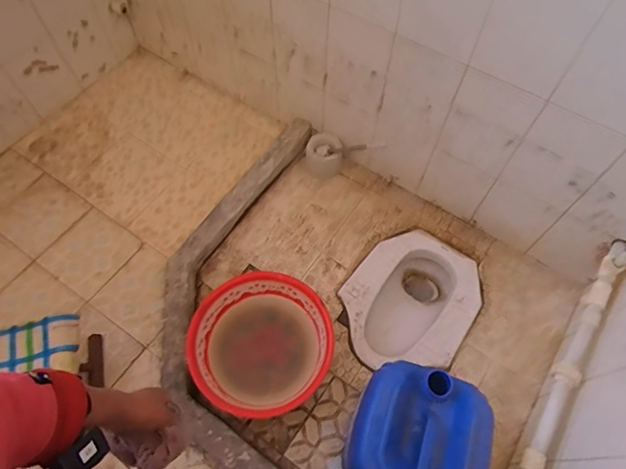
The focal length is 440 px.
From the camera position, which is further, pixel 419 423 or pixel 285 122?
pixel 285 122

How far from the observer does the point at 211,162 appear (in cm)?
155.6

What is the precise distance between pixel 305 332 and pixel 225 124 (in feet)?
2.948

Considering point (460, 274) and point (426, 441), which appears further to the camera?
point (460, 274)

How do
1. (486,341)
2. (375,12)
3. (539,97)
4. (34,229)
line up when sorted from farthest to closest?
(34,229)
(486,341)
(375,12)
(539,97)

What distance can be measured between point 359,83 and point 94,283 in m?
1.004

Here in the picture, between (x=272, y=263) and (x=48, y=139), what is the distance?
951 mm

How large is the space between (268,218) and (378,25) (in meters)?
0.667

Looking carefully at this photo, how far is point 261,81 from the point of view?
5.015 feet

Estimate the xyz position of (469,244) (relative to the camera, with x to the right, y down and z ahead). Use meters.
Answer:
(0.504, 0.032, 1.403)

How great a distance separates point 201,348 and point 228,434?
229 mm

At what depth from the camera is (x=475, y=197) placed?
134.4cm

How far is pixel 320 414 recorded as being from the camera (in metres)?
1.176

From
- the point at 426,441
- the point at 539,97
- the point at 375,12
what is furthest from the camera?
the point at 375,12

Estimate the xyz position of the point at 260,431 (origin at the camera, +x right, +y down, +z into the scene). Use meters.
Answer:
(-0.139, 0.518, 1.150)

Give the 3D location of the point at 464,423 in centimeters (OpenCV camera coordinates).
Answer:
(29.0, 36.4, 83.8)

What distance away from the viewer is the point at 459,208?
4.642 feet

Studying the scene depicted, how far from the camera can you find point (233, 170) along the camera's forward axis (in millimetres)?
1564

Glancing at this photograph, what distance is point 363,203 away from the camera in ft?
4.860

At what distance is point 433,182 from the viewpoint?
141.0cm

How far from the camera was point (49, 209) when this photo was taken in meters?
1.428

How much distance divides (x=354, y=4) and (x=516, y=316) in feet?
3.244

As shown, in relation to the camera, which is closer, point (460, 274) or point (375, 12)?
point (375, 12)
